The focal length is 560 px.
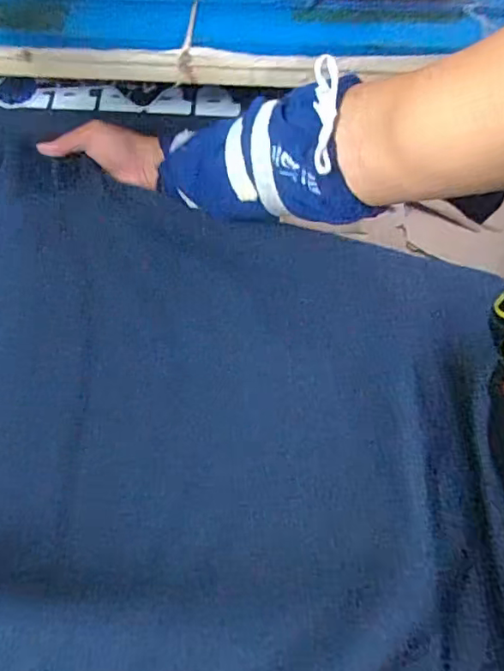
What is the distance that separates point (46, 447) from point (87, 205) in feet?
0.739

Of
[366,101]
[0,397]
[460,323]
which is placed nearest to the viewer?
[366,101]

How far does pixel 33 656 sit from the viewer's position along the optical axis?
1.318ft

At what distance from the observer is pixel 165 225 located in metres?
0.514

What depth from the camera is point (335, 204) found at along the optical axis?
0.428 metres

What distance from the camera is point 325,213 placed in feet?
1.439

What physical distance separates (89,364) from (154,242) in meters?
0.127

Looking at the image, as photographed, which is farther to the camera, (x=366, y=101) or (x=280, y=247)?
(x=280, y=247)

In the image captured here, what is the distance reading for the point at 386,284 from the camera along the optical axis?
529mm

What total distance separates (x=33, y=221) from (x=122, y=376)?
0.176m

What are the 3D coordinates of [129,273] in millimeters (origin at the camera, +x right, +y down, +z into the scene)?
(-117, -60, 511)

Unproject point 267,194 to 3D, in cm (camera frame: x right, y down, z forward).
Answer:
(1.1, -11.7, 45.0)

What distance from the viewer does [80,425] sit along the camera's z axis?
474 millimetres

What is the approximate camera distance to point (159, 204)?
0.514m

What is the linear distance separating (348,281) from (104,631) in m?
0.336

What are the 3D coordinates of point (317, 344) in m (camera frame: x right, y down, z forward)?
(0.054, 0.002, 0.516)

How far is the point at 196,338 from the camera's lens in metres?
0.513

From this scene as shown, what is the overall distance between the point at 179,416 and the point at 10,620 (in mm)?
188

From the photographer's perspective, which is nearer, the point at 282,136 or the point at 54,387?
the point at 282,136

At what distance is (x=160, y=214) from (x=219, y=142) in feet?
0.282

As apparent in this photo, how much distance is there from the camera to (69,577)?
0.424 metres

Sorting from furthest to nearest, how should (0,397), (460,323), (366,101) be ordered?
1. (460,323)
2. (0,397)
3. (366,101)
